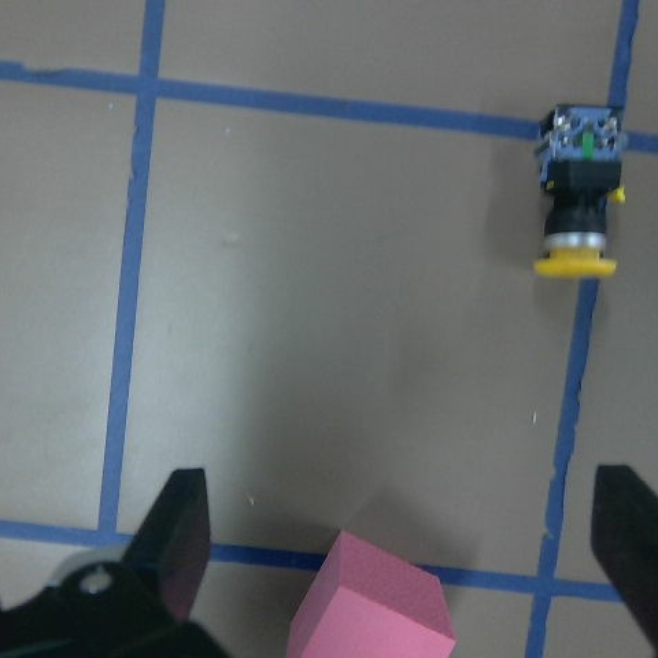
Q1. How far does the hand have to reach forward to get level with the pink cube, in meters? Roughly is fine.
A1. 0.10 m

Q2. Which vertical adjustment, up or down in the camera picture, aims the jaws straight at the pink cube?
A2. down

